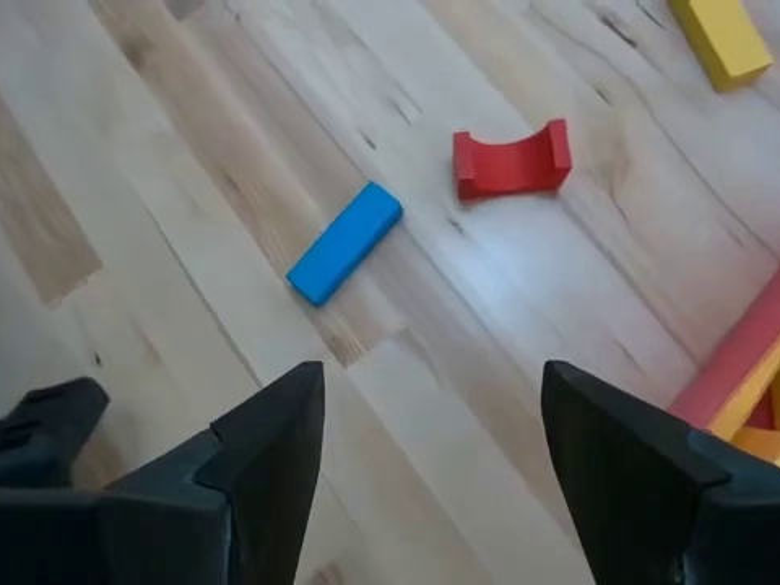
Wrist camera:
Question: Where do I need to move, side to side and up and down, to be pointing at the red arch-shaped block near (511, 160)?
Answer: 6.4 cm right and 2.2 cm up

Question: Could you estimate how far the yellow block near (719, 36) is from the fingertips of the gripper?
Answer: 30.8 cm

Question: distance gripper fingertips→the loose blue block near (345, 239)?
Answer: 20.1 cm

